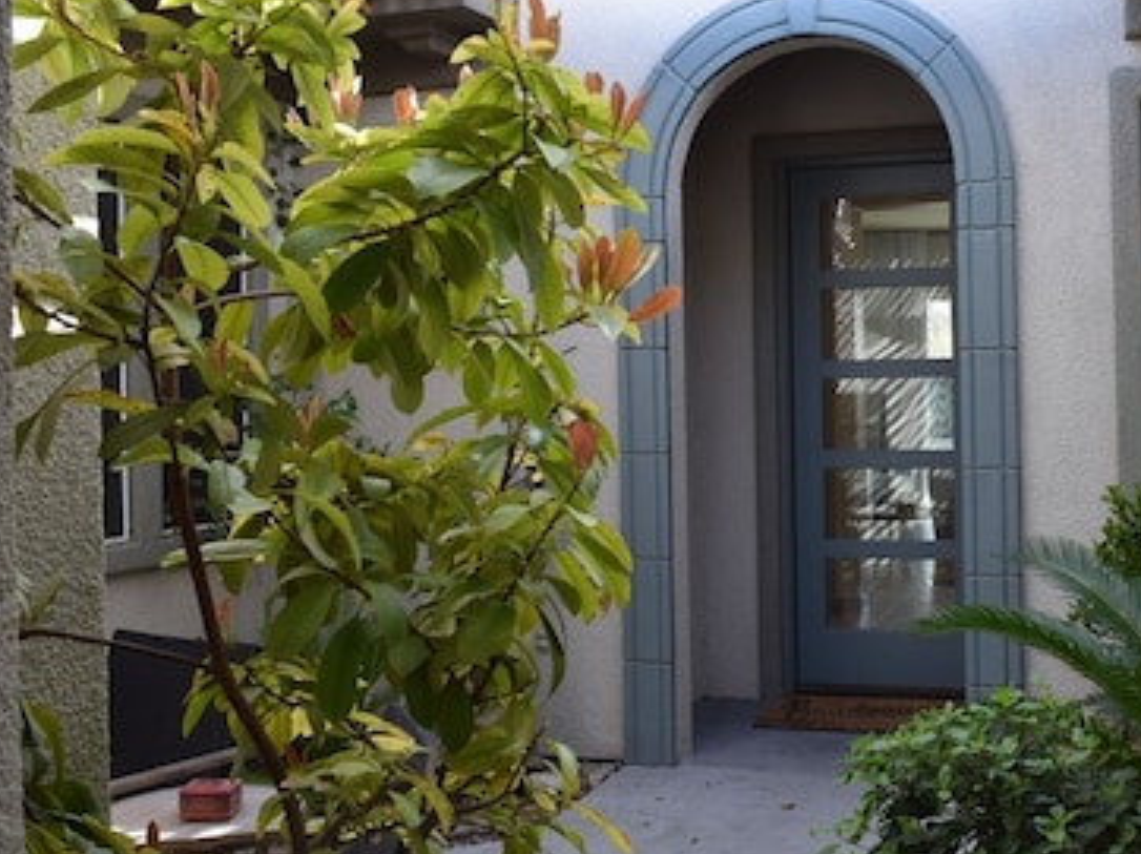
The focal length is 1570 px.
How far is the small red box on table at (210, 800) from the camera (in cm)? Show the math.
Edges: (178, 800), (241, 800)
Physical size ≈ 14.3 cm
Size in the image = 241 - 178 = 63 px
Depth = focal length · physical size / size in the image = 1570 · 14.3 / 63 = 356.4 cm
